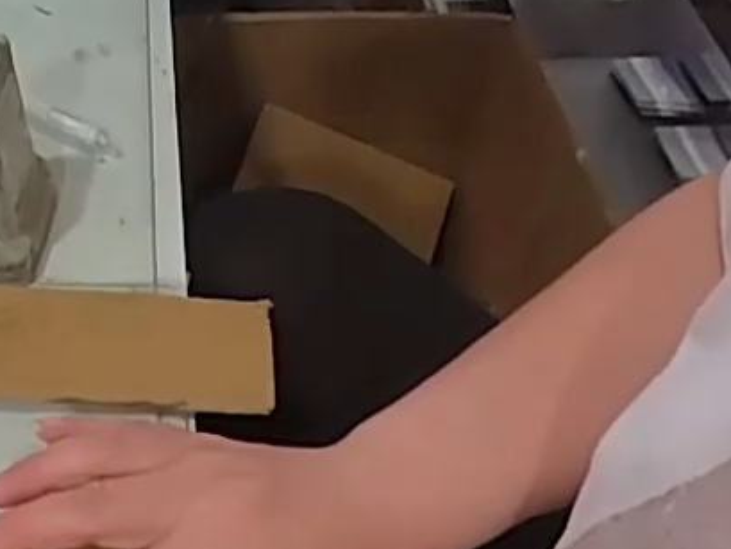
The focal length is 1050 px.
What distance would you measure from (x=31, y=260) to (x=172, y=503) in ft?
0.501

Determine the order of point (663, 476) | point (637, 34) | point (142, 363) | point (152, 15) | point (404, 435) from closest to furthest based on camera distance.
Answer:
point (663, 476) → point (404, 435) → point (142, 363) → point (152, 15) → point (637, 34)

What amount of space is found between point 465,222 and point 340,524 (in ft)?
2.862

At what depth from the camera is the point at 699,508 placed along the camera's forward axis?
0.963 ft

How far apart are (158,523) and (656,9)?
43.00 inches

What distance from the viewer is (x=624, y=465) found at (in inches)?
12.95

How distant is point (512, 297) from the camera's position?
38.64 inches

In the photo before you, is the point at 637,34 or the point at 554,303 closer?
the point at 554,303

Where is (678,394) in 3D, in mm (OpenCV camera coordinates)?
(90, 35, 329)

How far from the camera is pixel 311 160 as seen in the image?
1120mm

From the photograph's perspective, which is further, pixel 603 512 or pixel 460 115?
pixel 460 115

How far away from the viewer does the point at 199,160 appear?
3.614 feet

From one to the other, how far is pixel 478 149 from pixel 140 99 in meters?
0.659

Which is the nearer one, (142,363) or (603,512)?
(603,512)

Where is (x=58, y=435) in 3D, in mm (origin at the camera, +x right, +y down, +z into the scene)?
(-112, 59, 375)

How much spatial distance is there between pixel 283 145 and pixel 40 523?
0.783 m

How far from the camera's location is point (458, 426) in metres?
0.384

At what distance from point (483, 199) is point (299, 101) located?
246 millimetres

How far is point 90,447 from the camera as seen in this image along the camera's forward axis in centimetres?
36.9

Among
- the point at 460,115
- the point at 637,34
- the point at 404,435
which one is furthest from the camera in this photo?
the point at 637,34

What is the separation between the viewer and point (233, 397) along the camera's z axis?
429mm

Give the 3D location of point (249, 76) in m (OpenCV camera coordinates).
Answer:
(-0.116, -0.199, 1.041)

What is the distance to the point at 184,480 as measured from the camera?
36.2 cm
